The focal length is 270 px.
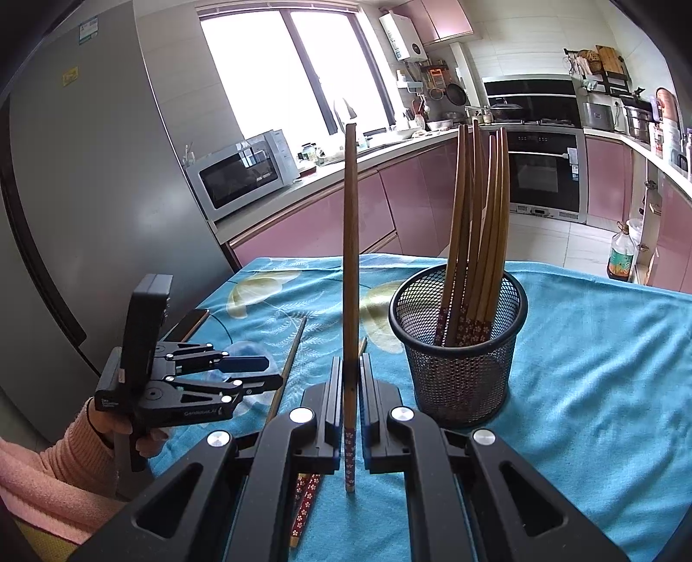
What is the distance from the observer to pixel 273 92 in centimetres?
126.4

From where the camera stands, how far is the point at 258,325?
0.39 metres

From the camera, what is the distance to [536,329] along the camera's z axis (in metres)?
0.22

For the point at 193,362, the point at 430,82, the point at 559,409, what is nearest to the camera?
the point at 559,409

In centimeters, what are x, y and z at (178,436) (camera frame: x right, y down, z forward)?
(-20.9, 16.9, 24.7)

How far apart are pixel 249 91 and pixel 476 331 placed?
1753 mm

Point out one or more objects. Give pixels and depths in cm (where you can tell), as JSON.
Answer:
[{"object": "microwave", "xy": [242, 170], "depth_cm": 87.3}, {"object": "black mesh cup", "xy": [461, 382]}]

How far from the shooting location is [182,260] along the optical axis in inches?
23.10

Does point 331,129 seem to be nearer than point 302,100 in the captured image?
No

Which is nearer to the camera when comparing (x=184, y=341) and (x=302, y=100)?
(x=184, y=341)

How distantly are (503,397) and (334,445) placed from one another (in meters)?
0.17

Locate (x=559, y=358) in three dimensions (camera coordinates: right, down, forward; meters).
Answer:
(0.194, 0.053, 0.181)

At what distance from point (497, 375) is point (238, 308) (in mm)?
425

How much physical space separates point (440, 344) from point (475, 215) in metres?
0.10

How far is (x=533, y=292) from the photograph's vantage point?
0.25m

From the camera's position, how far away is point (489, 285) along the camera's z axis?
160 millimetres

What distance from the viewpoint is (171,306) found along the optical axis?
23.06 inches

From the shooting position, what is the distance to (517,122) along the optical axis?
1436 millimetres
